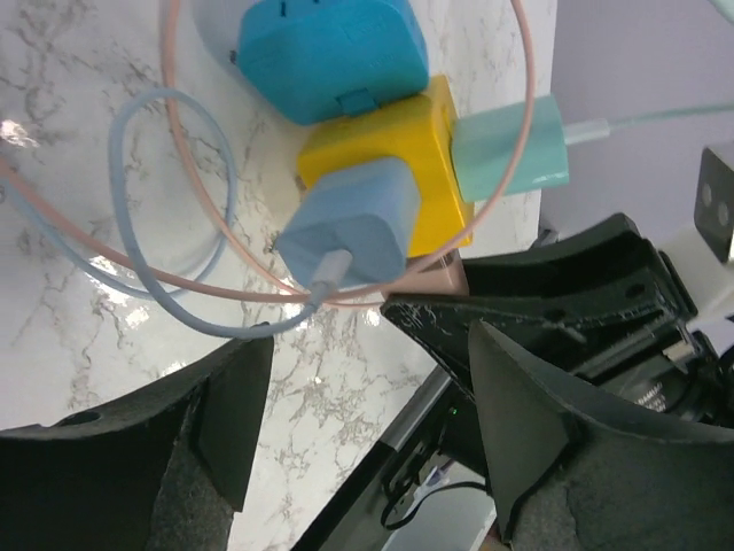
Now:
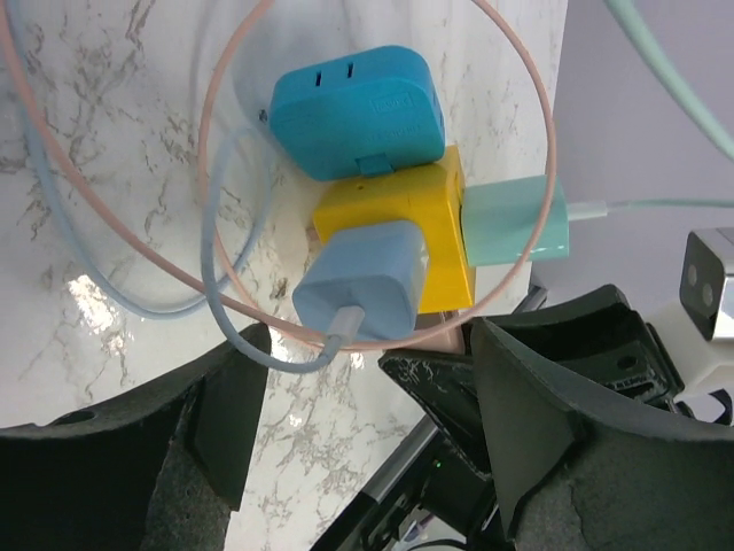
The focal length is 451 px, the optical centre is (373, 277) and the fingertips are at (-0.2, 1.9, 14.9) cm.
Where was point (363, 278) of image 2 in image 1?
[347, 220]
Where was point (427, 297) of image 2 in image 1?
[418, 235]
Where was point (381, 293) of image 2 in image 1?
[368, 233]
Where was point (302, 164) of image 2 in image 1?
[281, 108]
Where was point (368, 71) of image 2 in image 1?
out of view
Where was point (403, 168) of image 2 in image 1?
[387, 102]
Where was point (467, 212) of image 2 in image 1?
[458, 145]
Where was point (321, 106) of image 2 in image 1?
[290, 39]
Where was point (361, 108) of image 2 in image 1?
[331, 36]
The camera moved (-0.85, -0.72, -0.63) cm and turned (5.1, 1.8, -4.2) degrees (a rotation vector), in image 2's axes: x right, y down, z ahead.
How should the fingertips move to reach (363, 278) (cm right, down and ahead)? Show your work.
Same point in image 1: (347, 220)
Lens distortion: small
With the camera's turn undone = (347, 220) rotated by (-5.1, -1.8, 4.2) degrees = (336, 258)
Disparity in x = 336 - 363 = -27 px
Pixels from centre = 336 - 373 = -37 px
Depth = (focal length * move right - pixels from centre * move ahead) / disparity = (451 * (-0.85) - (-37) * (-0.63)) / (-27) = (-383.35 - 23.31) / (-27) = -406.66 / (-27) = 15.1 cm
Right of the camera = (x - centre x) * depth / focal length = (363 - 373) * 15.1 / 451 = -0.3 cm
Down from the camera = (y - centre y) * depth / focal length = (278 - 277) * 15.1 / 451 = 0.0 cm
From the fingertips = (right, down, depth) - fingertips = (-0.3, 0.0, 15.1) - (-0.2, 1.9, 14.9) = (-0.1, -1.9, 0.2) cm
Between the fingers? maybe
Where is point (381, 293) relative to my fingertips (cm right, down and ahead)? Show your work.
Same point in image 1: (368, 233)
Lens distortion: small
With the camera's turn undone = (368, 233) rotated by (-5.1, -1.8, 4.2) degrees = (356, 272)
Disparity in x = 356 - 381 = -25 px
Pixels from centre = 356 - 373 = -17 px
Depth = (focal length * move right - pixels from centre * move ahead) / disparity = (451 * (-0.85) - (-17) * (-0.63)) / (-25) = (-383.35 - 10.71) / (-25) = -394.06 / (-25) = 15.8 cm
Right of the camera = (x - centre x) * depth / focal length = (381 - 373) * 15.8 / 451 = 0.3 cm
Down from the camera = (y - centre y) * depth / focal length = (293 - 277) * 15.8 / 451 = 0.6 cm
From the fingertips = (right, down, depth) - fingertips = (0.3, 0.6, 15.8) - (-0.2, 1.9, 14.9) = (0.5, -1.3, 0.9) cm
Between the fingers? no
